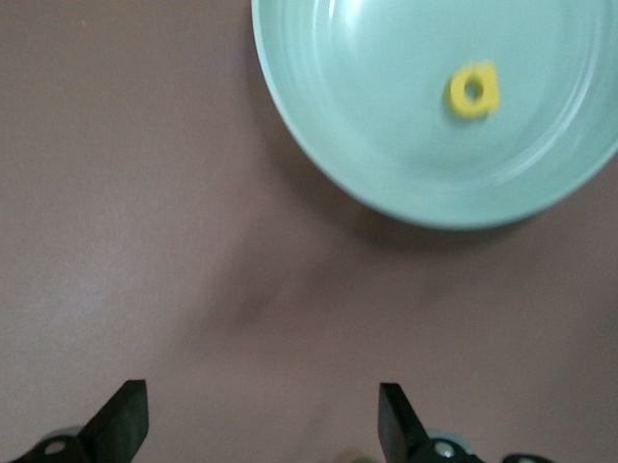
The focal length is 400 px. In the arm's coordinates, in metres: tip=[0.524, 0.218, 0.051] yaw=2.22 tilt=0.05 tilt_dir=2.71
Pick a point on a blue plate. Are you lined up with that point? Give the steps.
Blue plate: pixel (359, 71)
Spot straight below the gripper: (267, 344)
Error right in the image ~ 0.049 m
Error up in the image ~ 0.144 m
Image right, in the arm's axes = (cos(yaw), sin(yaw)) = (cos(2.22), sin(2.22)) = (-0.605, 0.797)
Image up, in the arm's axes = (-sin(yaw), cos(yaw)) = (-0.797, -0.605)
Move = error right * image right + error up * image up = 0.049 * (-0.605, 0.797) + 0.144 * (-0.797, -0.605) = (-0.144, -0.048) m
Target = tip + move = (0.524, 0.218) + (-0.144, -0.048) = (0.380, 0.170) m
Length of the move = sqrt((-0.144)**2 + (-0.048)**2) = 0.152 m
Lined up (within 0.02 m)? 0.152 >= 0.02, so no
